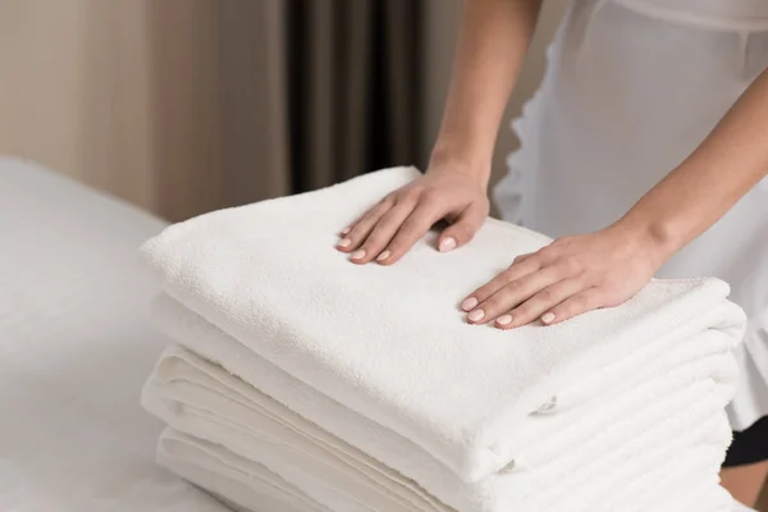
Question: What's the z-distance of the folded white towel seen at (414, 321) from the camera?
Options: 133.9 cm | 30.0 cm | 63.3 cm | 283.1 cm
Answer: 133.9 cm

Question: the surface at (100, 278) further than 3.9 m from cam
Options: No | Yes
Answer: No

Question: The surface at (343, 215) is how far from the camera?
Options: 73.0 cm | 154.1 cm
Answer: 154.1 cm

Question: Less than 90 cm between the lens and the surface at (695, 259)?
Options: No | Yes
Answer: No

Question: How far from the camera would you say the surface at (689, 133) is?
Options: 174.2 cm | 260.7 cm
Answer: 174.2 cm

